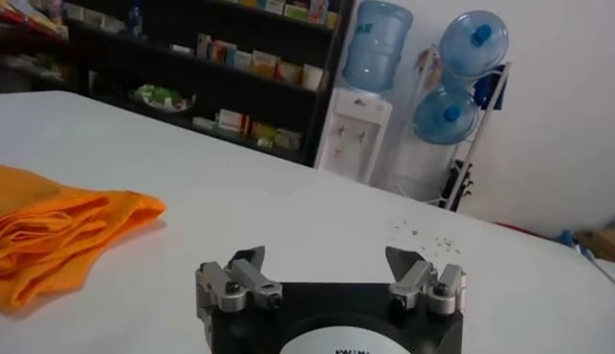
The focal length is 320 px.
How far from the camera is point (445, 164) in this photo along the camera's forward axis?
74.29 inches

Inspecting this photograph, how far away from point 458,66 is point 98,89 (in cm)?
206.4

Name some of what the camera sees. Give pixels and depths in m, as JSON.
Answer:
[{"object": "shirt", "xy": [58, 236], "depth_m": 0.289}]

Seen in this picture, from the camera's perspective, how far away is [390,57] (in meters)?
1.49

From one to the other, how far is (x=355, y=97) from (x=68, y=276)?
138.8cm

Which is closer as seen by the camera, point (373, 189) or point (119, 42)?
point (373, 189)

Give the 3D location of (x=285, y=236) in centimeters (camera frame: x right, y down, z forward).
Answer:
(-3.4, 7.7, 42.0)

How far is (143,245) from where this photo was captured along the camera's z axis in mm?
338

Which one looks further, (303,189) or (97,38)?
(97,38)

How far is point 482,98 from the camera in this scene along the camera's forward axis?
1451 millimetres

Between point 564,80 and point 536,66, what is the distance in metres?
0.16

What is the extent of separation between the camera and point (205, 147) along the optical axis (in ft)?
2.12

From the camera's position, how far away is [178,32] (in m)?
1.94

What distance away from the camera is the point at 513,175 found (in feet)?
6.03

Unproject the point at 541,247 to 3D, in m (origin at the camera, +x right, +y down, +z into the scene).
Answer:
(0.429, 0.129, 0.581)

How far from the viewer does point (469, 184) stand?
1.76m

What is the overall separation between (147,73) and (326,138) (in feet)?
4.38

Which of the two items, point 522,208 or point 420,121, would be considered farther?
point 522,208
